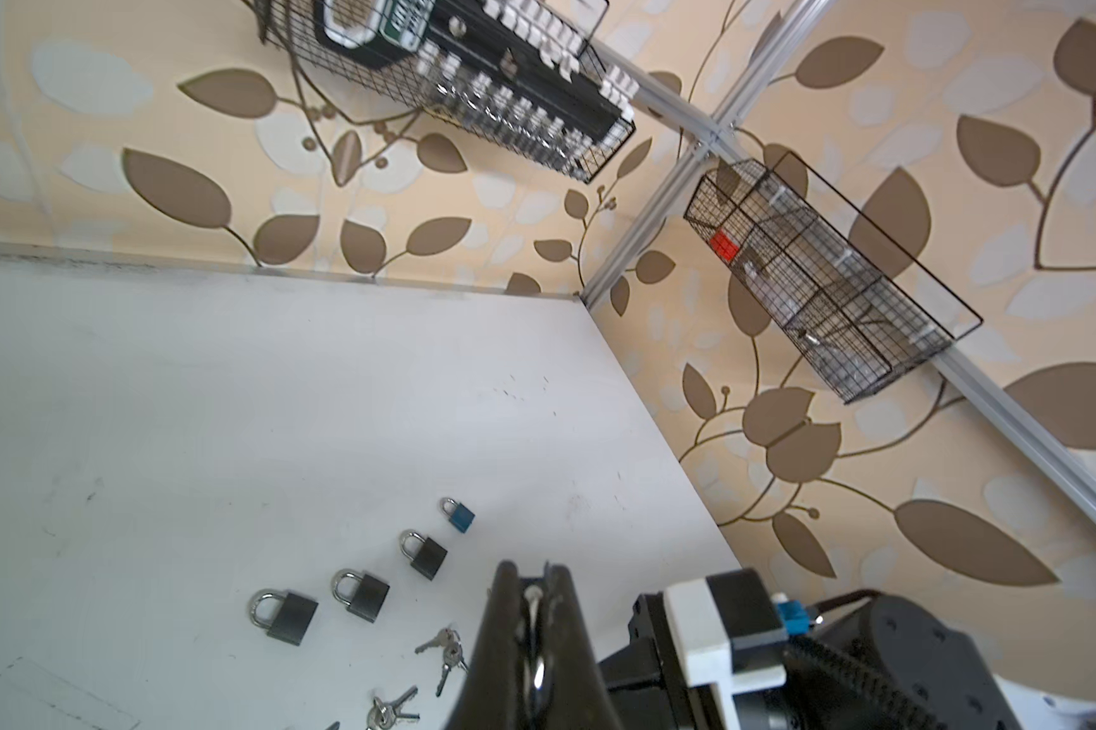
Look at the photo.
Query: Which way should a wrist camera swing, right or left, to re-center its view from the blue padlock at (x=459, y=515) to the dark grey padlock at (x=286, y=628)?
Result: Left.
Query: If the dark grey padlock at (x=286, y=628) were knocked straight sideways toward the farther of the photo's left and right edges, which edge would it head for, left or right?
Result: Right.
